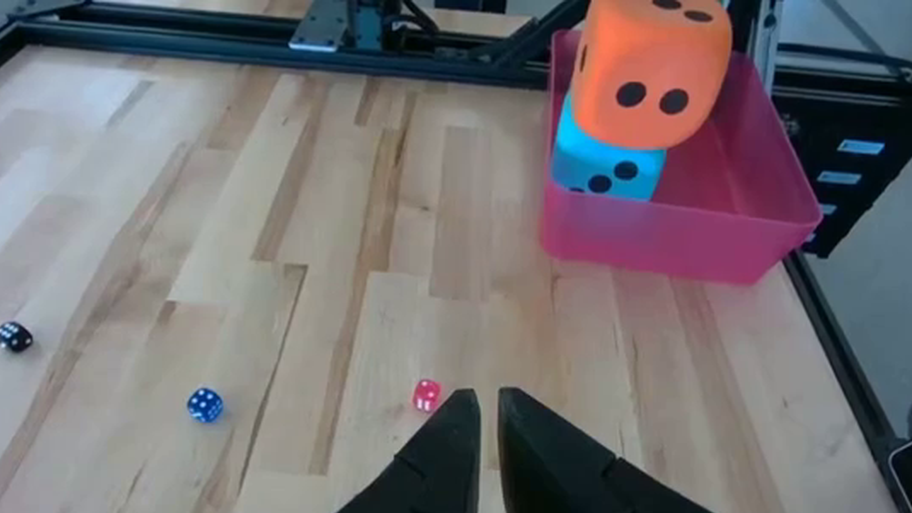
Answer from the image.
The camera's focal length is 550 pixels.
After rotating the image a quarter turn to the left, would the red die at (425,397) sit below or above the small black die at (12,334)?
above
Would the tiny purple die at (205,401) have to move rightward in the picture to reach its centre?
yes
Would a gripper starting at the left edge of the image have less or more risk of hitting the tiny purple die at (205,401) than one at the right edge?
more
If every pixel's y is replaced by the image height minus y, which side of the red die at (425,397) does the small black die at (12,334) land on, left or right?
left
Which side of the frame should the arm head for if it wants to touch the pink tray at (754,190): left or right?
right
